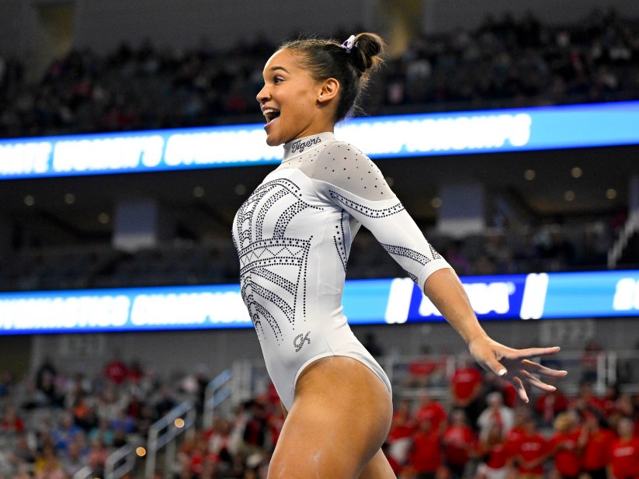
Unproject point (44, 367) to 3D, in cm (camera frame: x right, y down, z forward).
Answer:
(-584, 272, 2260)

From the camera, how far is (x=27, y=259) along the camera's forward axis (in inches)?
1008

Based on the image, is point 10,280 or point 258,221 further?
point 10,280

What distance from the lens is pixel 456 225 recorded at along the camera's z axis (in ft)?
78.1

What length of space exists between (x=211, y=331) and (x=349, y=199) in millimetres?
21548

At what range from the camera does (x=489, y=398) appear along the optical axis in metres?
13.8

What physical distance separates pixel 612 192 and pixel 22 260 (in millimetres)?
14263

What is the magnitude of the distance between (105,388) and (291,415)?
17.5 metres

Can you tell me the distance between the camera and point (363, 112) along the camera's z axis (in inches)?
133

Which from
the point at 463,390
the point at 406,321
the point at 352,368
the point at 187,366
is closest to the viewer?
the point at 352,368

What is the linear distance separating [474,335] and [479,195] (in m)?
21.6

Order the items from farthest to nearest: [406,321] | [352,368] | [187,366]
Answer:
[187,366] → [406,321] → [352,368]

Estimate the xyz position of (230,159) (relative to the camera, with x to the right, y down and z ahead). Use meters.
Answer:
(-1.93, -1.73, 22.93)

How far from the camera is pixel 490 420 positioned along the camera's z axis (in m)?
12.9

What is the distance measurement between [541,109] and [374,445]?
18836mm

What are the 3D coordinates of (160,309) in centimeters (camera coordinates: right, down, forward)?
(-336, 148, 2239)

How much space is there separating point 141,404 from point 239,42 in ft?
39.3

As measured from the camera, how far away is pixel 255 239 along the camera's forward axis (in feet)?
10.0

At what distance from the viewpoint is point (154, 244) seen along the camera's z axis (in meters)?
26.4

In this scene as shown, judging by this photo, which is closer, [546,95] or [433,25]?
[546,95]

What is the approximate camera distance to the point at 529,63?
22502 mm

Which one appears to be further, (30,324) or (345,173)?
(30,324)

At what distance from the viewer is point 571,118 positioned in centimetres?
2070
